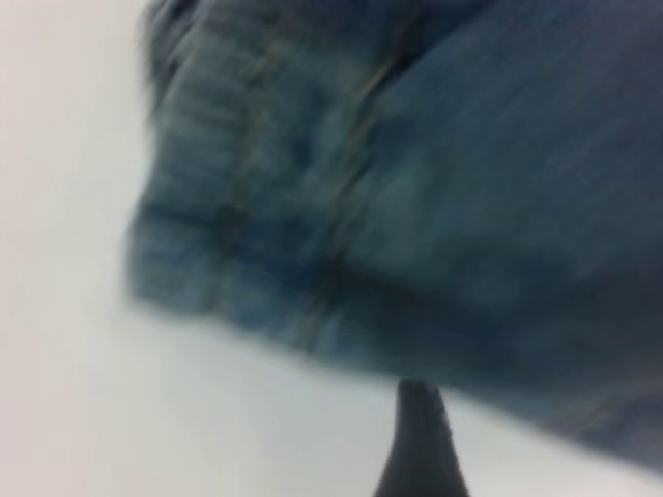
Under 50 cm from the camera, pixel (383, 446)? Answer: yes
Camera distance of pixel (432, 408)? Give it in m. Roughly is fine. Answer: ~0.11 m
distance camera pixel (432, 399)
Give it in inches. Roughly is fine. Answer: ~5 in
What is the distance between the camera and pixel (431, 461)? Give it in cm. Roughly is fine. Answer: ~9 cm
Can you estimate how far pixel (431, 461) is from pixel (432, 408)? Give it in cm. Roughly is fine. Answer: ~2 cm
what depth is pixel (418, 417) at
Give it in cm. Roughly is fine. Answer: ~11 cm
